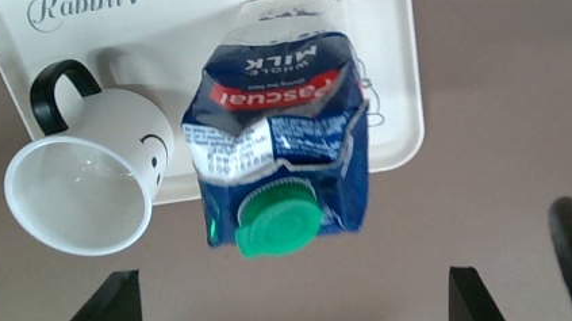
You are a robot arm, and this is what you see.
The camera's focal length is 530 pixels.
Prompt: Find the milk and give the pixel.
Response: 280,152

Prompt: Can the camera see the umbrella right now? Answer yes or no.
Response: No.

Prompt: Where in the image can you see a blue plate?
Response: Blue plate not visible.

